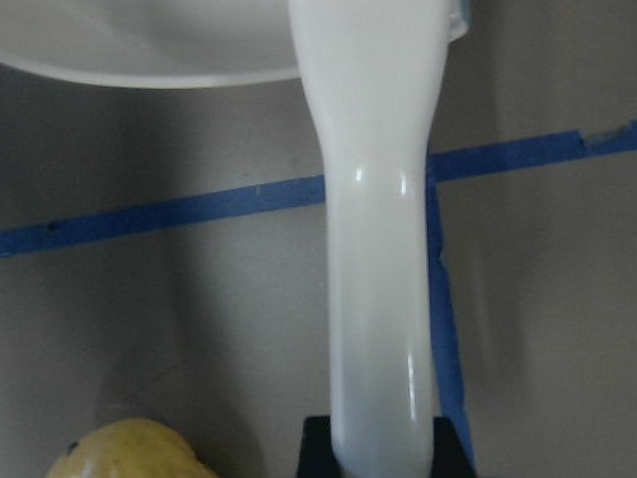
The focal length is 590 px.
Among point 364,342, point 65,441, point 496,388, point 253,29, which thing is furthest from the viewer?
point 65,441

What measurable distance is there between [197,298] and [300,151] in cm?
6.8

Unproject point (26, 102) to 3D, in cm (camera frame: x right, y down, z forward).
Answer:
(-10.5, -4.9, 21.5)

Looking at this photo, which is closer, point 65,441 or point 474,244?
point 474,244

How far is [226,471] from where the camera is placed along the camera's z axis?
0.791 feet

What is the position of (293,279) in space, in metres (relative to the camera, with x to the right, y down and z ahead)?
(-0.009, 0.015, 0.218)

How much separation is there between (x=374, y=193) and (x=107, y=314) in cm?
14.2

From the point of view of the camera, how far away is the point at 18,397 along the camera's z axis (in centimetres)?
24.4

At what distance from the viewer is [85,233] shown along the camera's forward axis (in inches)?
8.80

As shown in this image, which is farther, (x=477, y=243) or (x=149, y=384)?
(x=149, y=384)

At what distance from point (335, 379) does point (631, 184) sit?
5.11 inches

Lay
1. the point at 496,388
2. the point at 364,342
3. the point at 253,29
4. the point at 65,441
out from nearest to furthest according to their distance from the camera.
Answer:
1. the point at 364,342
2. the point at 253,29
3. the point at 496,388
4. the point at 65,441

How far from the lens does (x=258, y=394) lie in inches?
9.09

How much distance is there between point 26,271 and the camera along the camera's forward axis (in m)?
0.230

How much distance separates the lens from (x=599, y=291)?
0.672 ft

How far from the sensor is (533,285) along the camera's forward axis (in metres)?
0.207

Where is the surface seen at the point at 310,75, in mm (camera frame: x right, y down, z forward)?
(-2, -38, 136)

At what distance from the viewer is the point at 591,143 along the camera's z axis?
0.194 m

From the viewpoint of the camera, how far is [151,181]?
21.6 centimetres

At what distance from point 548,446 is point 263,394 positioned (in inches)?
4.36

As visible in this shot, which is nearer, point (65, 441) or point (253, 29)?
point (253, 29)

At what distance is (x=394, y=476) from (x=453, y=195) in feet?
0.348

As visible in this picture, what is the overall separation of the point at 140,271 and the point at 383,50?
136 mm
